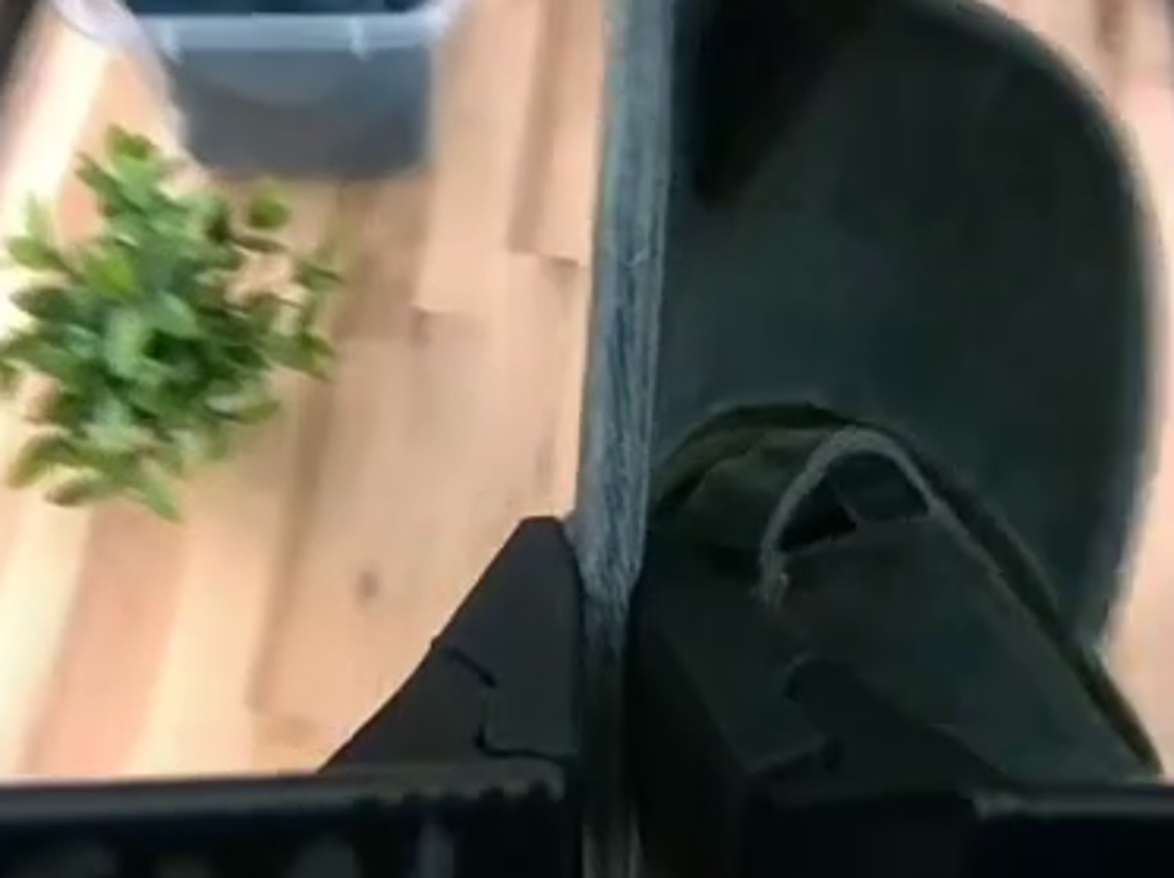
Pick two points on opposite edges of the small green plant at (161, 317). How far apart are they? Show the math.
Real size ≈ 14.9 cm
Opposite edges: (84, 500), (215, 193)
Size in pixels = √((215 - 84)² + (500 - 193)²) = 334 px
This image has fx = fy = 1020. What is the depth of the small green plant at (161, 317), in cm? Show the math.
Depth = focal length × real size / size in pixels = 1020 × 14.9 / 334 = 45.5 cm
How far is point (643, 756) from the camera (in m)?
0.09
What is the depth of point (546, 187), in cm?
60.5
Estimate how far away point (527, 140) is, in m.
0.62
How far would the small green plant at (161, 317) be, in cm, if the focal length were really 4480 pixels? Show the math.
Depth = focal length × real size / size in pixels = 4480 × 14.9 / 334 = 199.9 cm
